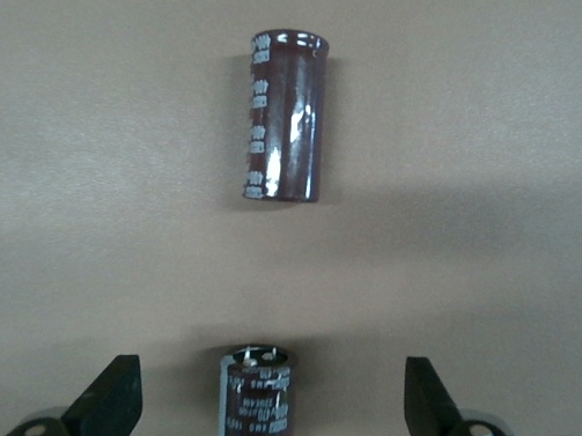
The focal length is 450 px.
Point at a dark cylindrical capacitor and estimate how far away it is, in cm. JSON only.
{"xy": [288, 57], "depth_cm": 15.9}
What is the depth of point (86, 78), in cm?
18.3
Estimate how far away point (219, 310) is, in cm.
19.0
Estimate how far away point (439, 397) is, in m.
0.12
